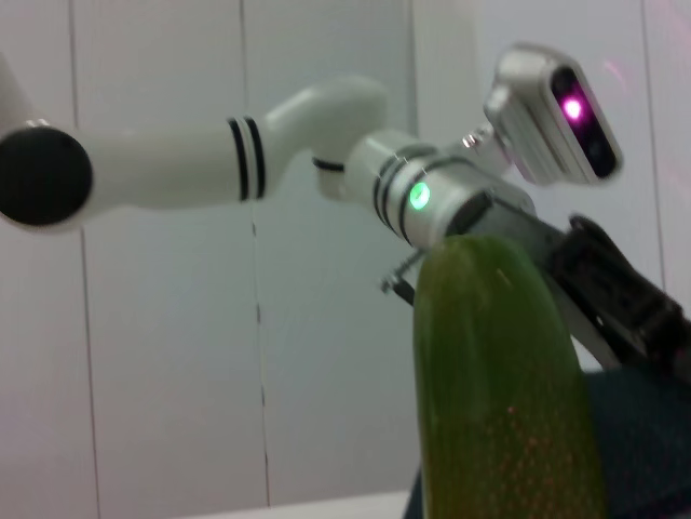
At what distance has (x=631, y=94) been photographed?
0.715 meters

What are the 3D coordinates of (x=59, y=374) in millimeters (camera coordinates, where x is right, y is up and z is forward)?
(-682, -261, 1535)

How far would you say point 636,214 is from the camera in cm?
72.2

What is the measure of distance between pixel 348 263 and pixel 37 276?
72.3 cm

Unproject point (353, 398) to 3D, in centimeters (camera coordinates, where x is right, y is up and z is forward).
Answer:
(0.1, -34.0, 163.4)

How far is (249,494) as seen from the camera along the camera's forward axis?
162.4 centimetres

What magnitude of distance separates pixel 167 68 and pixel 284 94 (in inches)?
10.81

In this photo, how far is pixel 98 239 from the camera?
1541 millimetres

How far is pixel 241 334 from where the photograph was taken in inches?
62.71

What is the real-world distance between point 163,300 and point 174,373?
0.587 ft

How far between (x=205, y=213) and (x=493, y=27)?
2.687 ft

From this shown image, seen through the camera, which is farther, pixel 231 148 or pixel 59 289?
pixel 59 289

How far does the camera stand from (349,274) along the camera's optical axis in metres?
1.608

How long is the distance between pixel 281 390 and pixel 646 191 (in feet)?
3.630

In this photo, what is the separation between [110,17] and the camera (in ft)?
4.968

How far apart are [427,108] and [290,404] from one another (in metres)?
0.781

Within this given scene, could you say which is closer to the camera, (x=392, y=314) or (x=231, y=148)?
(x=231, y=148)

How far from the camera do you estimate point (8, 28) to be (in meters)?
1.488

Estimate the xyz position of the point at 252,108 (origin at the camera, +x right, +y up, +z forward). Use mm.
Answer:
(-241, 367, 1564)

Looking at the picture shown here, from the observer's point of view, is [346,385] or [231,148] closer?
[231,148]

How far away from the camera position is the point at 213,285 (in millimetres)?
1579
